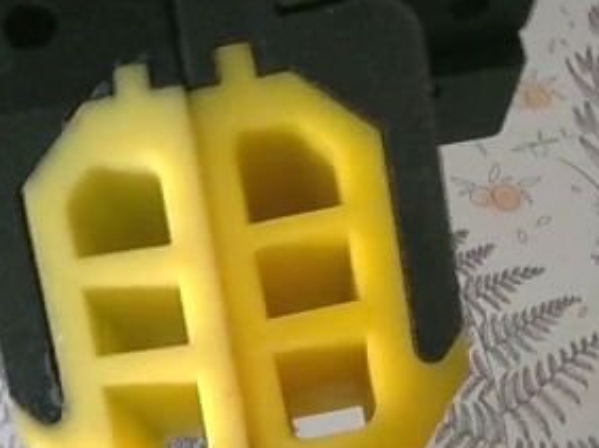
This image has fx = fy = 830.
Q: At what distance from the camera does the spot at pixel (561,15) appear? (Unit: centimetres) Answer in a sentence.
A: From the lens, the spot at pixel (561,15) is about 40.9 centimetres away.
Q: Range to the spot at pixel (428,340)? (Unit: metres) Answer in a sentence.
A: From the lens, the spot at pixel (428,340) is about 0.092 metres away.
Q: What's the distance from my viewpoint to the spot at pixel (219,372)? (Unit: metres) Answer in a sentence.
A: From the lens, the spot at pixel (219,372) is about 0.090 metres away.
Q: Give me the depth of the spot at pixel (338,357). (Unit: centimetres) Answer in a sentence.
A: From the viewpoint of this photo, the spot at pixel (338,357) is 9.4 centimetres away.
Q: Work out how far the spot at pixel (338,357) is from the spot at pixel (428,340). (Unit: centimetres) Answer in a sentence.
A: The real-world distance between the spot at pixel (338,357) and the spot at pixel (428,340) is approximately 1.0 centimetres.
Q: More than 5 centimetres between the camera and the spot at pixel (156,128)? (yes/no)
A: yes
